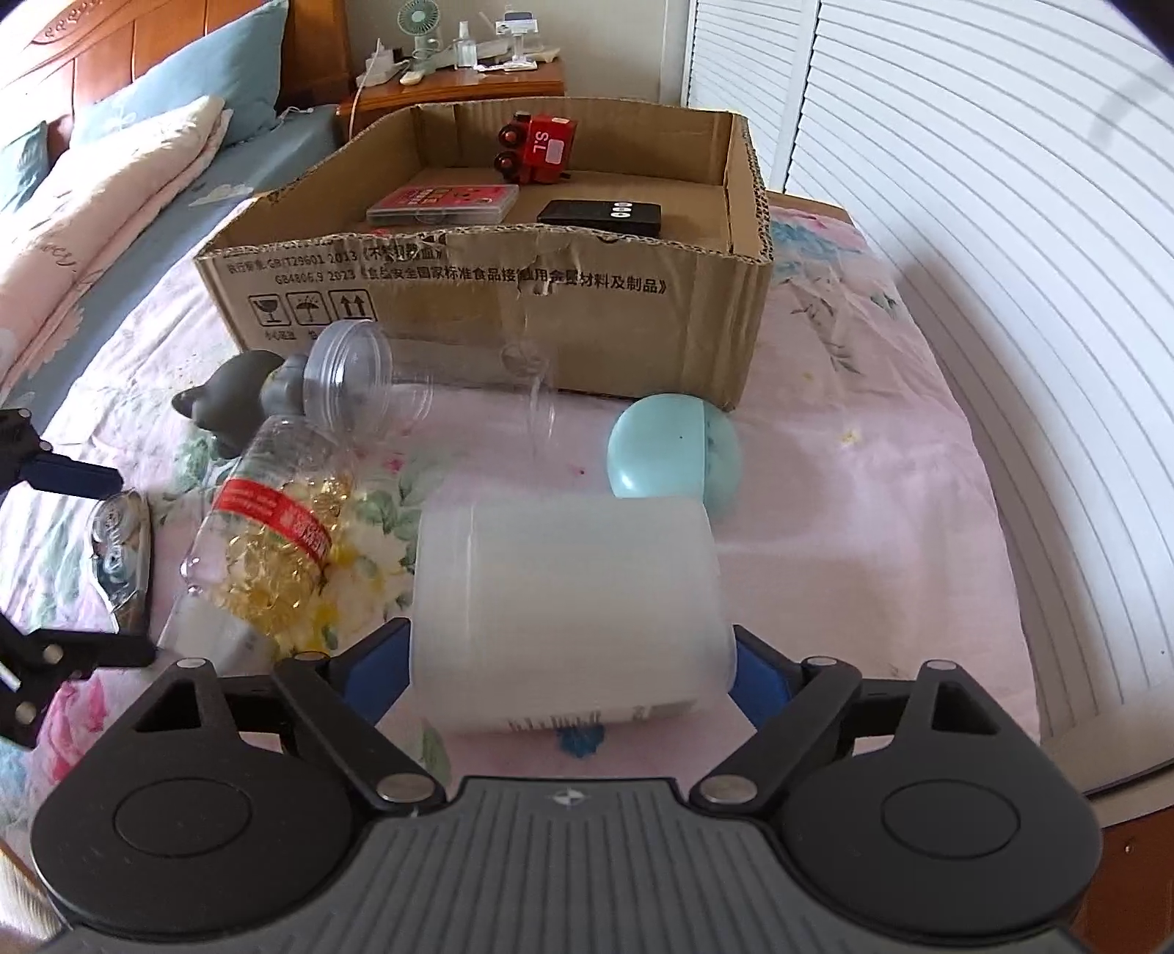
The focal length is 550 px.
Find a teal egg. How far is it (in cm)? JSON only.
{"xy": [672, 456], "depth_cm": 19.0}
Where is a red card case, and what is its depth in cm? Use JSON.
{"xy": [439, 205], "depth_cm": 29.3}
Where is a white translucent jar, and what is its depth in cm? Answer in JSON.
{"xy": [565, 609], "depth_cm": 11.4}
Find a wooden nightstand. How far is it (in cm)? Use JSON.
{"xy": [456, 80], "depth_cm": 87.9}
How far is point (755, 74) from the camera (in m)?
0.699
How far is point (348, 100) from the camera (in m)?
0.875
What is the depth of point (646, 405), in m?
0.206
